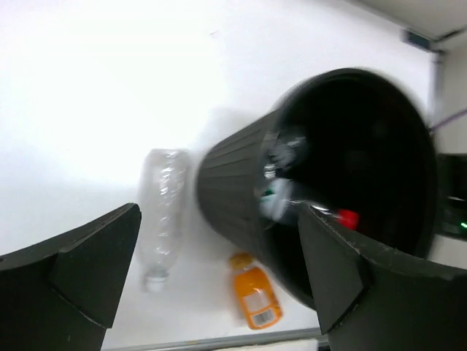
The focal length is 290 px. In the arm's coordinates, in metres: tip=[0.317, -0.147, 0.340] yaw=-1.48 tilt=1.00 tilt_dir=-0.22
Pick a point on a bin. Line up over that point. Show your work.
Bin: at (370, 160)
Going straight down, the gripper lands at: (138, 197)
Offset right in the picture ≈ 0.267 m
Offset up in the picture ≈ 0.050 m
Picture right, in the arm's axes = (cos(yaw), sin(yaw)) = (cos(-1.48), sin(-1.48)) = (0.091, -0.996)
Picture up, in the arm's axes = (-sin(yaw), cos(yaw)) = (0.996, 0.091)
Move = offset right · picture right + offset up · picture up = 0.267 · (0.091, -0.996) + 0.050 · (0.996, 0.091) = (0.074, -0.261) m
Target = tip + move = (0.317, -0.147) + (0.074, -0.261) = (0.391, -0.408) m
Length of the move = √(0.074² + (-0.261)²) = 0.271 m
Lined up already (within 0.02 m)? 0.271 ≥ 0.02, so no
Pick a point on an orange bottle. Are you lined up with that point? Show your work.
Orange bottle: at (260, 306)
Going straight down, the gripper lands at: (138, 197)
Offset right in the picture ≈ 0.181 m
Offset up in the picture ≈ -0.174 m
Picture right, in the arm's axes = (cos(yaw), sin(yaw)) = (cos(-1.48), sin(-1.48)) = (0.091, -0.996)
Picture up, in the arm's axes = (-sin(yaw), cos(yaw)) = (0.996, 0.091)
Move = offset right · picture right + offset up · picture up = 0.181 · (0.091, -0.996) + (-0.174) · (0.996, 0.091) = (-0.157, -0.196) m
Target = tip + move = (0.317, -0.147) + (-0.157, -0.196) = (0.160, -0.343) m
Length of the move = √((-0.157)² + (-0.196)²) = 0.251 m
Lined up (within 0.02 m)? 0.251 ≥ 0.02, so no
